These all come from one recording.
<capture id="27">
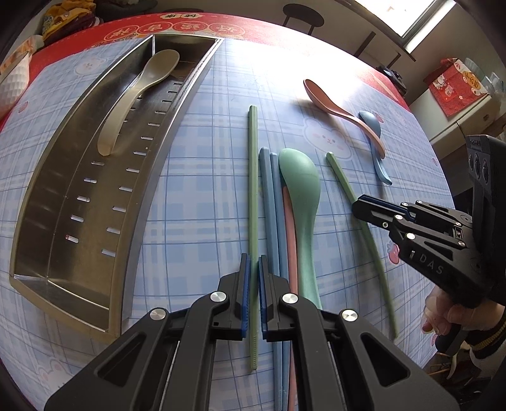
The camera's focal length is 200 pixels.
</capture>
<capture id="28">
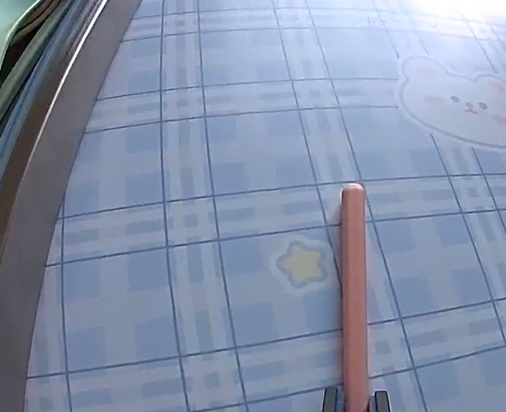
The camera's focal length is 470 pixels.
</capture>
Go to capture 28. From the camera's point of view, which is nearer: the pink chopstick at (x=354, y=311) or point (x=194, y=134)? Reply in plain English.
That would be the pink chopstick at (x=354, y=311).

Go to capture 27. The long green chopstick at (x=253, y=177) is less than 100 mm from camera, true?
No

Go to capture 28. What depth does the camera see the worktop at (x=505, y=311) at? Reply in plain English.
Roughly 137 mm from the viewpoint.

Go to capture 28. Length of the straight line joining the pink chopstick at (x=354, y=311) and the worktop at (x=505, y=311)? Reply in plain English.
Just about 55 mm.

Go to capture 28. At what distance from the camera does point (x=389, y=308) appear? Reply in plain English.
Roughly 136 mm.

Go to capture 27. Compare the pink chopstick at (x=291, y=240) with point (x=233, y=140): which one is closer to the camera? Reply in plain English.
Should be the pink chopstick at (x=291, y=240).

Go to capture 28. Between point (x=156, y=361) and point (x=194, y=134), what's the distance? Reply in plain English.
Around 79 mm.

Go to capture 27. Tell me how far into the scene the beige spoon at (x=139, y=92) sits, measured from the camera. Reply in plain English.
Looks like 131 mm.

